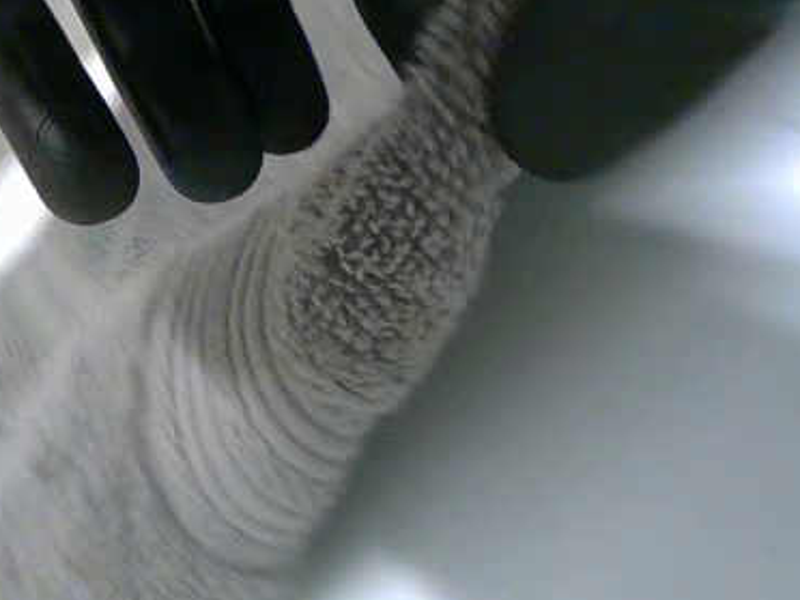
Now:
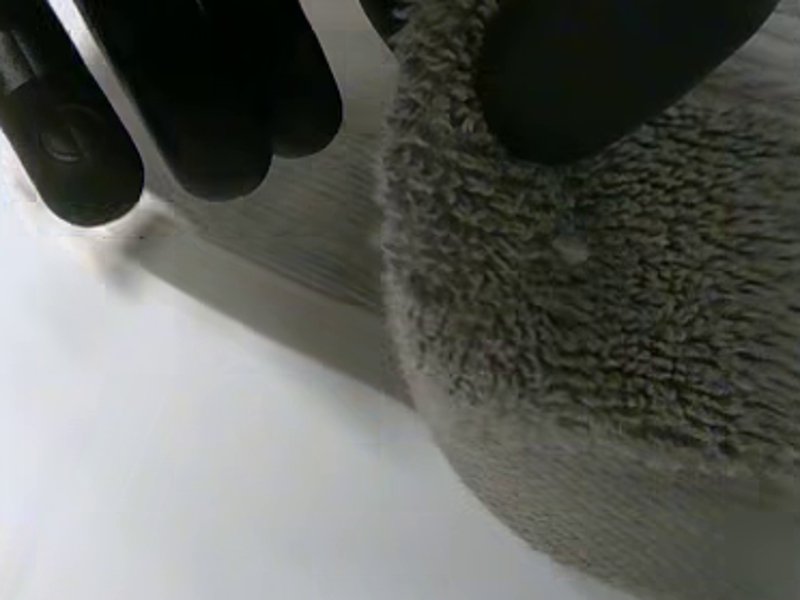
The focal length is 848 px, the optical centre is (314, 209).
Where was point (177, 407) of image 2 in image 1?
out of view
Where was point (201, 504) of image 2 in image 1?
out of view
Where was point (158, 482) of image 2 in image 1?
out of view
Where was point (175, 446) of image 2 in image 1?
out of view
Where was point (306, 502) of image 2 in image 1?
out of view
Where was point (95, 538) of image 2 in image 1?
out of view
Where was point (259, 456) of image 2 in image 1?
out of view
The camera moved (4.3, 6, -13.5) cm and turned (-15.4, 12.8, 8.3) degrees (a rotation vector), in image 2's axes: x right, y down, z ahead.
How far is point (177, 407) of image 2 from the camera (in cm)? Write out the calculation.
In image 1: out of view, so can't triangulate
Depth ≈ 25.3 cm
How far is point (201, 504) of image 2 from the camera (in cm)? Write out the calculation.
In image 1: out of view, so can't triangulate
Depth ≈ 23.8 cm
